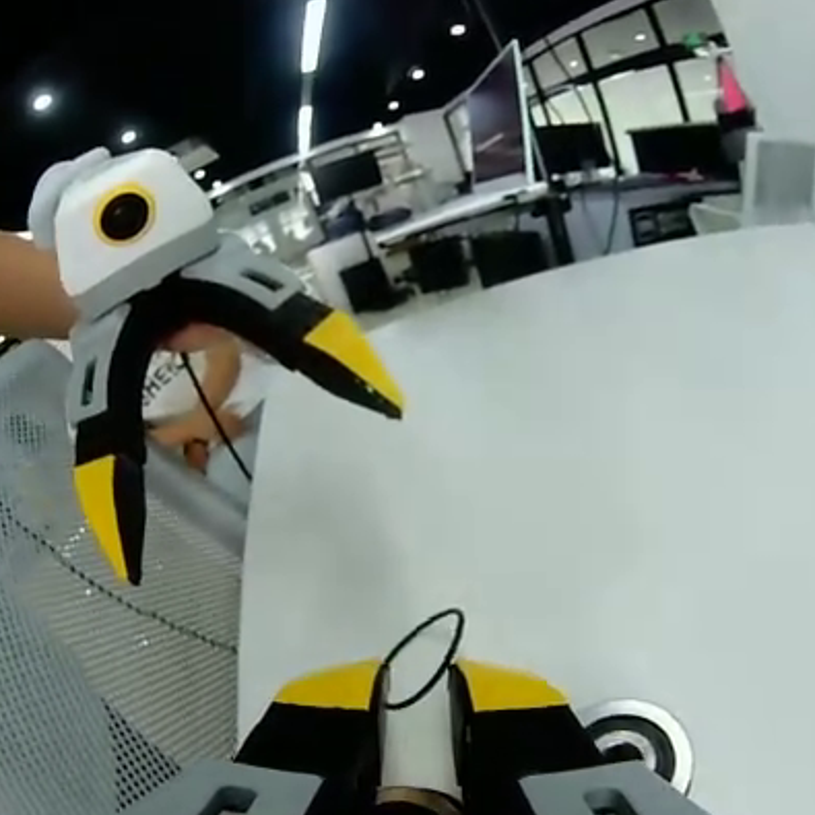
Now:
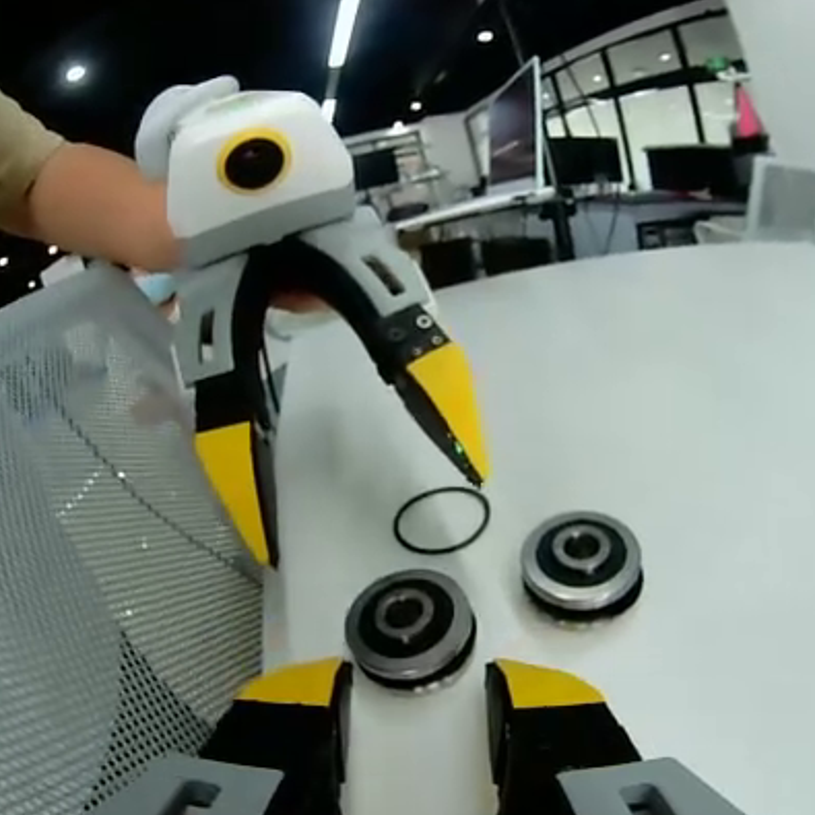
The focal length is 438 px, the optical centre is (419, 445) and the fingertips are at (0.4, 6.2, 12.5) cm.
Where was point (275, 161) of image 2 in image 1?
[142, 212]
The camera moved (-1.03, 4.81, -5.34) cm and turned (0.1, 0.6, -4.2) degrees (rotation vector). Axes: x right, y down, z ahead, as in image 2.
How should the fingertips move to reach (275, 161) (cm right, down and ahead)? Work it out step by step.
In image 1: (142, 212)
Lens distortion: too large to triangulate
Depth ≈ 13.4 cm
Right of the camera ≈ -5.5 cm
Down from the camera ≈ -10.8 cm
From the fingertips = (right, down, depth) − fingertips = (-5.5, -10.8, 13.4) − (0.4, 6.2, 12.5) = (-5.9, -17.0, 0.9) cm
Between the fingers? no
